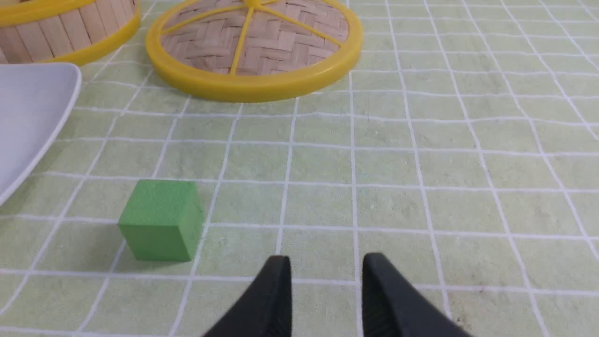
Question: From where this photo was taken, how far away is pixel (x=491, y=38), in inches? Leave out the unit.
Answer: 17.9

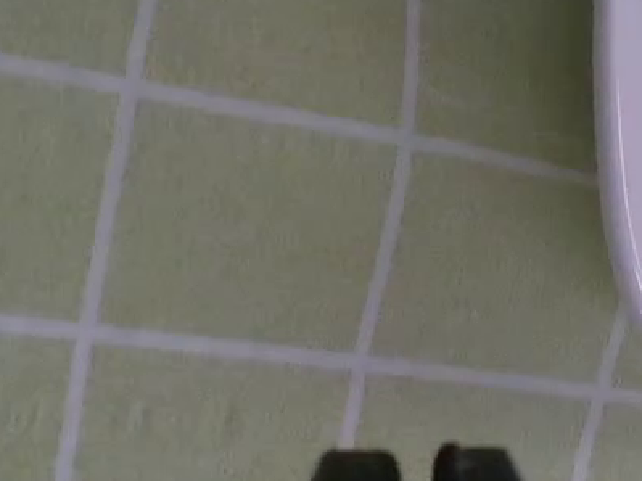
Question: From where this photo was taken, how far away is pixel (x=491, y=153), in inches? Leave out the unit.
Answer: 10.2

